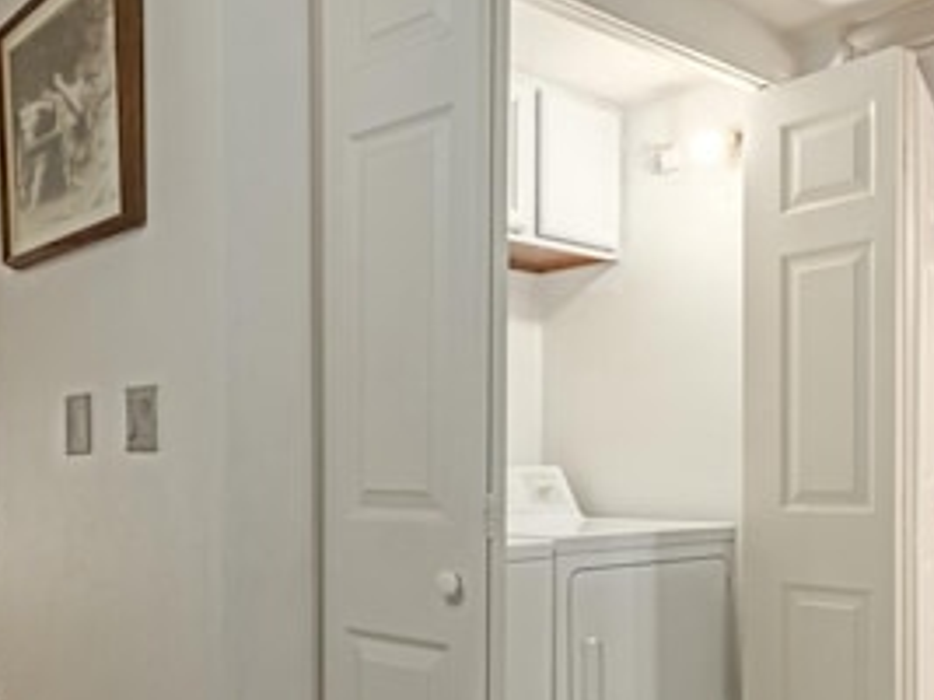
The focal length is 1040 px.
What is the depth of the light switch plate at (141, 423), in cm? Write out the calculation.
Edge pixels: (141, 384), (141, 453)
True span ≈ 12.3 cm
Apparent span = 453 − 384 = 69 px
Distance from the camera = focal length × true span / apparent span = 1040 × 12.3 / 69 = 185.4 cm
